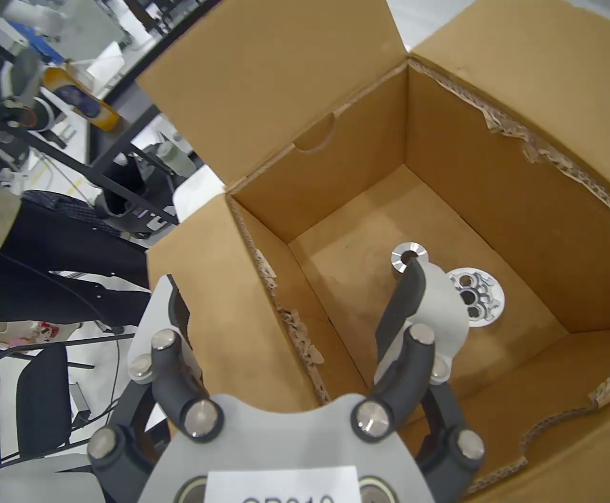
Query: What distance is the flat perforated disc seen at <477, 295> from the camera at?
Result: 21.4 centimetres.
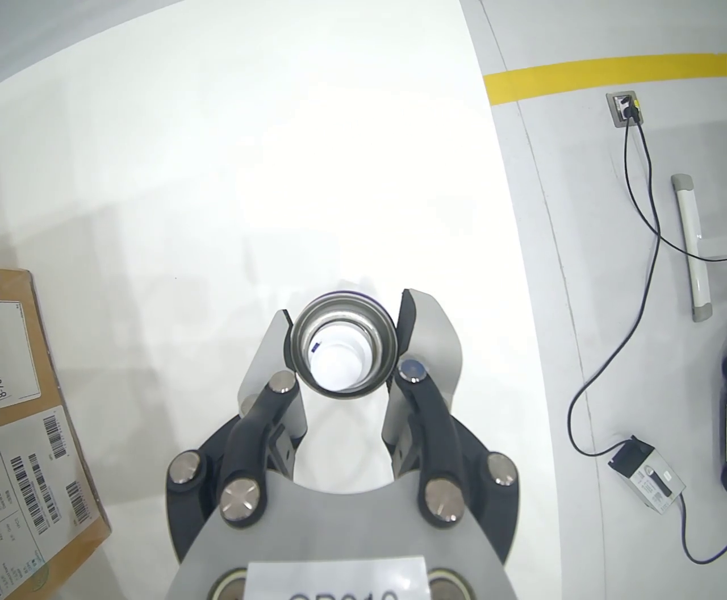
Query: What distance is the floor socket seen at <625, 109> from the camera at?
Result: 80.3 centimetres.
